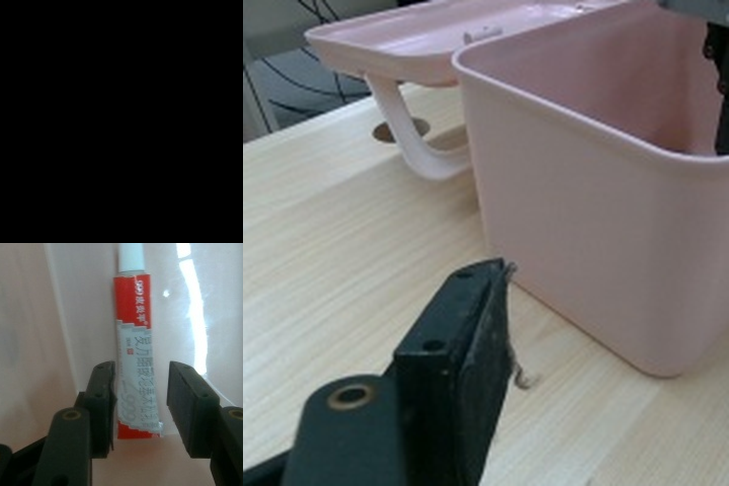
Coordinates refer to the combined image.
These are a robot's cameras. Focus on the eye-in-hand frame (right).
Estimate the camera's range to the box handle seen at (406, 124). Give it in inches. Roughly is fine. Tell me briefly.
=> About 14 inches from the camera.
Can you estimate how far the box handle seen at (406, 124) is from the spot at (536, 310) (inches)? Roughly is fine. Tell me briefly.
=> About 6 inches.
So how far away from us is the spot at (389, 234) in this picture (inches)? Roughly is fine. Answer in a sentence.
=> The camera is 15 inches from the spot at (389, 234).
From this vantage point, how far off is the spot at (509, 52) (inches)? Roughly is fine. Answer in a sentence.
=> That's 11 inches.
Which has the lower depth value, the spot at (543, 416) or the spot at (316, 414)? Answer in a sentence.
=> It looks like the spot at (316, 414) is nearer.
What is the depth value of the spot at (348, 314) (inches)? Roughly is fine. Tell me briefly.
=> About 12 inches from the camera.
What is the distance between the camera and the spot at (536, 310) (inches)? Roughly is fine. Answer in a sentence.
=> It's about 12 inches away.
